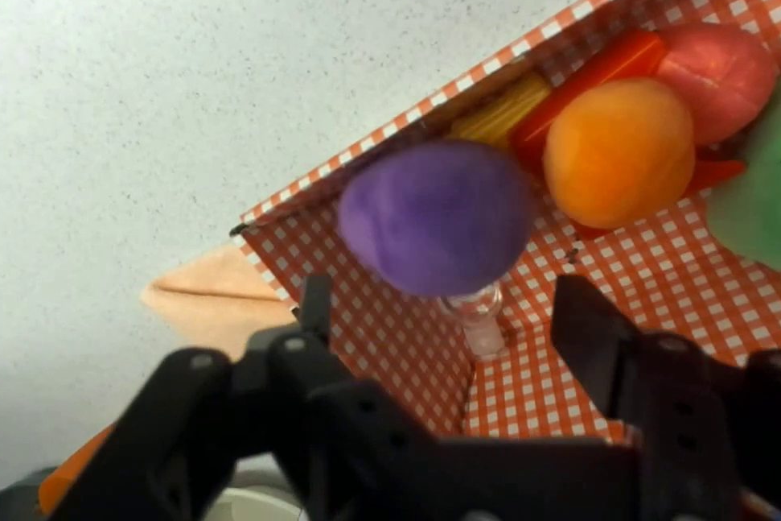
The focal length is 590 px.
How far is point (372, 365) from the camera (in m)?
0.293
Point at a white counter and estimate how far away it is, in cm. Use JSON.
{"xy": [52, 118], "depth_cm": 38.9}
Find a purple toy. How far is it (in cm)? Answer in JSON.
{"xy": [437, 214], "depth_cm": 22.9}
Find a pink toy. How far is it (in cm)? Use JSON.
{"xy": [723, 78], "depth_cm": 22.1}
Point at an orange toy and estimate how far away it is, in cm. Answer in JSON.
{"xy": [618, 153], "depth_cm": 20.7}
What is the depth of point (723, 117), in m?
0.227
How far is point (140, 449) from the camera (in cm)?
9.2
